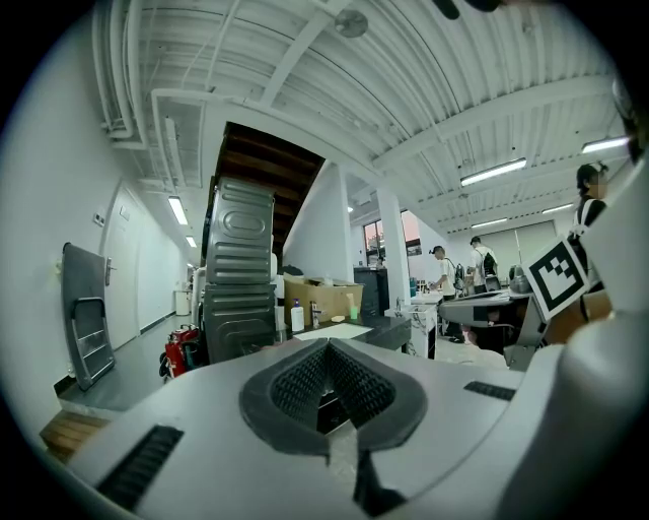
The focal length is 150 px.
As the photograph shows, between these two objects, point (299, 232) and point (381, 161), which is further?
point (299, 232)

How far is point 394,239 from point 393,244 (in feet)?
0.25

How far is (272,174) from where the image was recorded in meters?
1.80

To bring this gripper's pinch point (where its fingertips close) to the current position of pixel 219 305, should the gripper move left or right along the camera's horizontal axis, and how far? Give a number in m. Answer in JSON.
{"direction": "left", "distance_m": 0.734}

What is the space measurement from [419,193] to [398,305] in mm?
2659

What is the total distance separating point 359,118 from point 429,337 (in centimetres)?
253.2

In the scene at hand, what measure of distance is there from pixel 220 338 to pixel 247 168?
74.00 inches

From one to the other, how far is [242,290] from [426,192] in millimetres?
3763

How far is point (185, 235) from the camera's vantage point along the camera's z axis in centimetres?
325.3

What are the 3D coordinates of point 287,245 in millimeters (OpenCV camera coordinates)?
(-773, -278, 2950)

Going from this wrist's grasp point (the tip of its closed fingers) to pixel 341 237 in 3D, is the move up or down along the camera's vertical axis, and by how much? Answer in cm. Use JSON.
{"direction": "up", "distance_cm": 31.2}

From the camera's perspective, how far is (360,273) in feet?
6.54

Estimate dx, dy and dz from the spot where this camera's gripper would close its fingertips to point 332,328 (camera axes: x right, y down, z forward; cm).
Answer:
(2.5, 39.4, 83.5)

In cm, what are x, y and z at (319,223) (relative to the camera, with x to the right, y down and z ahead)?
(-9.8, -49.7, 211.5)

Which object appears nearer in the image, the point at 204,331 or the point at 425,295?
the point at 204,331

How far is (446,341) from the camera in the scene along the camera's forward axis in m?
2.09

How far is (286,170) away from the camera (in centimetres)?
188.8

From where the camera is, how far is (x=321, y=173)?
7.147ft

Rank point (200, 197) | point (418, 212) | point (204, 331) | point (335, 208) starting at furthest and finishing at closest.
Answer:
point (418, 212), point (200, 197), point (335, 208), point (204, 331)

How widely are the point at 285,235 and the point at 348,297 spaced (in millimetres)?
1924

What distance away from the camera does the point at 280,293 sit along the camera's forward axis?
73.90 inches

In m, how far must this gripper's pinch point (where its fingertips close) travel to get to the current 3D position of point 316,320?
0.97

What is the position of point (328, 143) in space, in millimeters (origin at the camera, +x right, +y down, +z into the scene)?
(12, -1310, 1501)

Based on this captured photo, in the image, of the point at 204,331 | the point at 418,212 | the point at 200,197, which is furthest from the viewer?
the point at 418,212

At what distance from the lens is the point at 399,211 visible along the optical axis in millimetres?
2261

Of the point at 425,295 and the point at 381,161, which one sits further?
the point at 425,295

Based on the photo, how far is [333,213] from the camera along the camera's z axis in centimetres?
190.5
